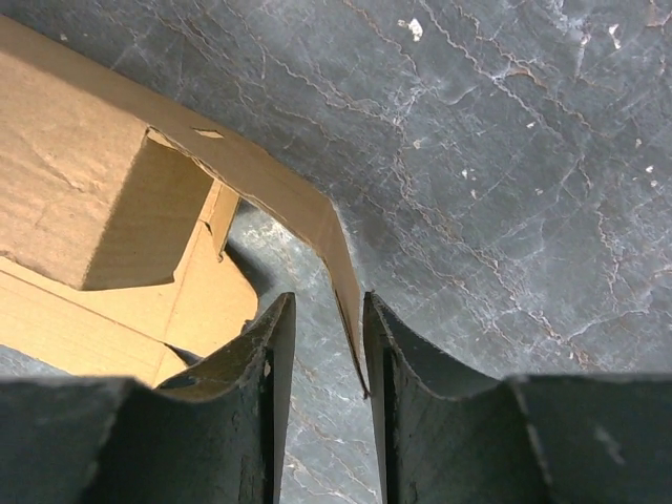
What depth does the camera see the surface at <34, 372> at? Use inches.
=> About 11.1 inches from the camera.
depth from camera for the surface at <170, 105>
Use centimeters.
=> Depth: 16.4 centimeters.
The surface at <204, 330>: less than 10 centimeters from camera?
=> no
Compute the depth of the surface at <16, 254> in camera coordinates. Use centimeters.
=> Roughly 10.9 centimeters.
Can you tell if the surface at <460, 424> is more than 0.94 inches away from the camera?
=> yes
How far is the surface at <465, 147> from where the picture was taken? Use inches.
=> I'd estimate 7.2 inches.
